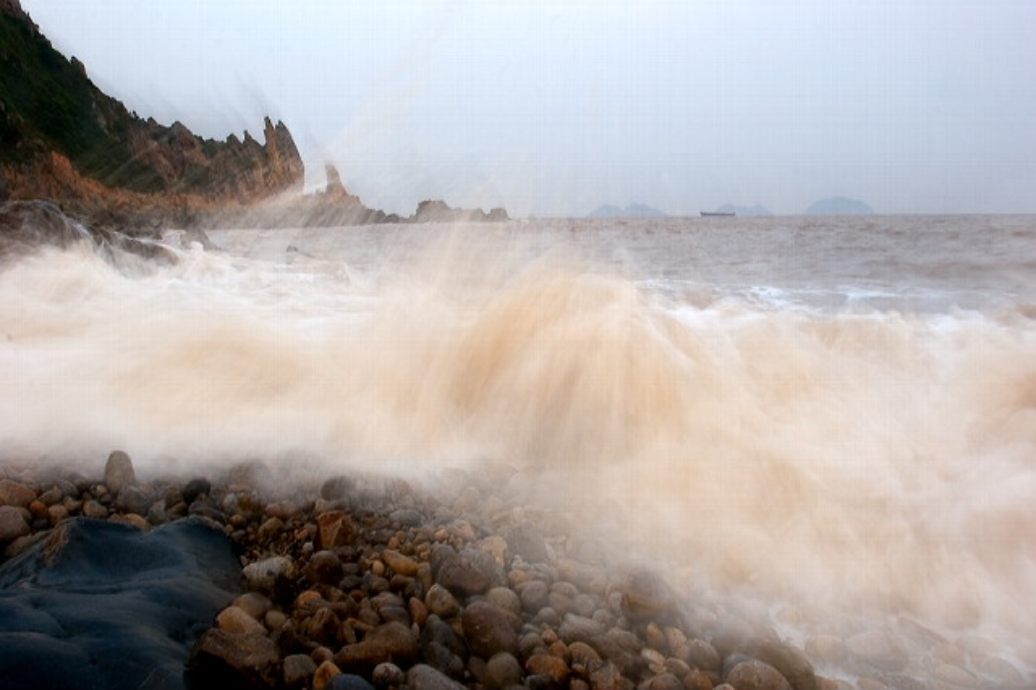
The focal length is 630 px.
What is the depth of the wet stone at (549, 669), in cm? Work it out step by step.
Endpoints: (526, 661), (568, 675)
True size ≈ 12.7 cm
Size in the image = √((568 − 526)² + (675 − 661)²) = 44 px
Distance from the camera = focal length × true size / size in the image = 630 × 12.7 / 44 = 181.8 cm
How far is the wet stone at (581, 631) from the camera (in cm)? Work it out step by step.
Endpoints: (558, 626), (603, 634)
True size ≈ 14.3 cm
Size in the image = √((603 − 558)² + (634 − 626)²) = 46 px
Distance from the camera = focal length × true size / size in the image = 630 × 14.3 / 46 = 195.8 cm
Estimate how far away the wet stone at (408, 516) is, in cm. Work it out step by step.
Endpoints: (389, 515), (422, 519)
True size ≈ 13.9 cm
Size in the image = √((422 − 389)² + (519 − 515)²) = 33 px
Distance from the camera = focal length × true size / size in the image = 630 × 13.9 / 33 = 265.4 cm
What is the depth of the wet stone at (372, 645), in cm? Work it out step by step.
Endpoints: (337, 655), (419, 644)
True size ≈ 23.4 cm
Size in the image = √((419 − 337)² + (655 − 644)²) = 83 px
Distance from the camera = focal length × true size / size in the image = 630 × 23.4 / 83 = 177.6 cm
